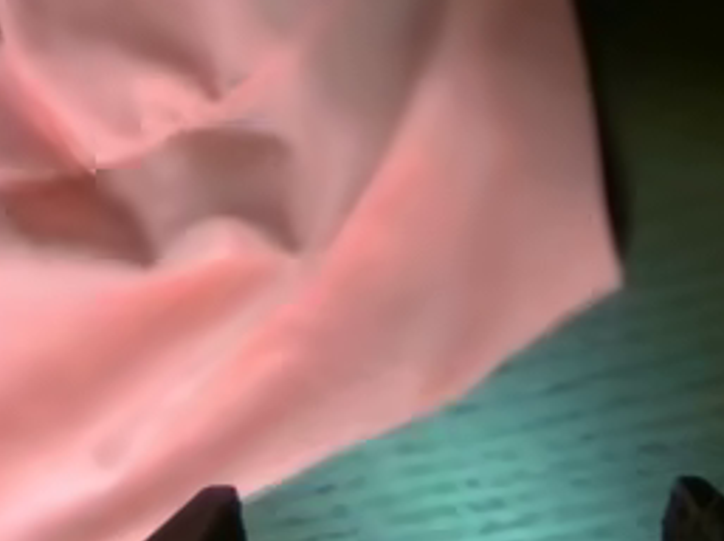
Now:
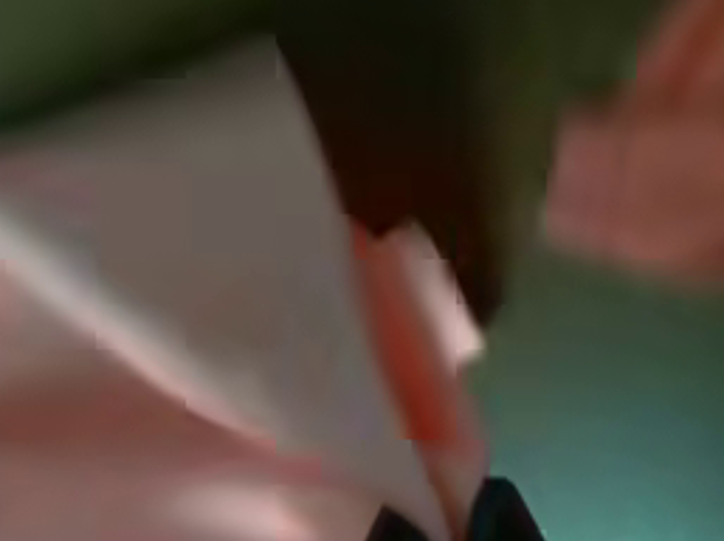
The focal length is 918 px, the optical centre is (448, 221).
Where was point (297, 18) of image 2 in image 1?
out of view
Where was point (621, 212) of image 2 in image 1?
out of view
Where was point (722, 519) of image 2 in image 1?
[607, 359]
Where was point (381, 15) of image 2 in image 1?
out of view
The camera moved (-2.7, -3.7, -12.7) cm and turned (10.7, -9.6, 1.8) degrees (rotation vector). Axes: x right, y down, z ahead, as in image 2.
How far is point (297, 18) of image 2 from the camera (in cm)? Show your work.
In image 1: out of view, so can't triangulate
Estimated depth ≈ 32.2 cm
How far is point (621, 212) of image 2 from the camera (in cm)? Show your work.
In image 1: out of view, so can't triangulate
Estimated depth ≈ 28.5 cm
